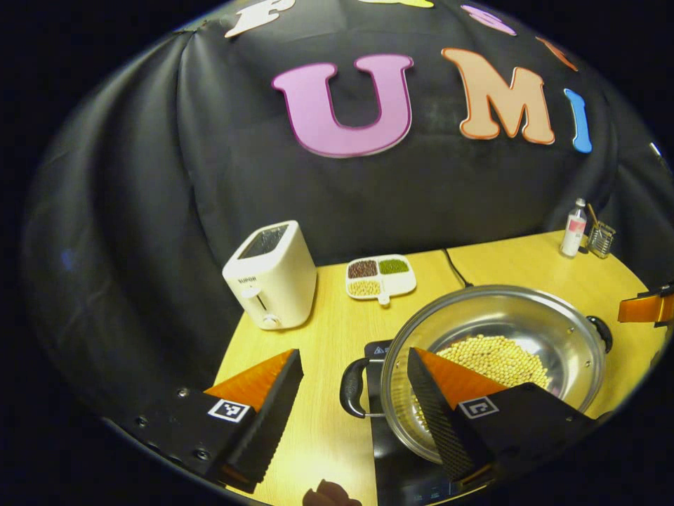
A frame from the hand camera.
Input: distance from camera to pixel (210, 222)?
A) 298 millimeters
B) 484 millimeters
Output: B
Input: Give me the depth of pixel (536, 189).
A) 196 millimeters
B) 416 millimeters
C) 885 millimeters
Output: B
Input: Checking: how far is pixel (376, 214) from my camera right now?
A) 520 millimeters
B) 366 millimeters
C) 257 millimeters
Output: A
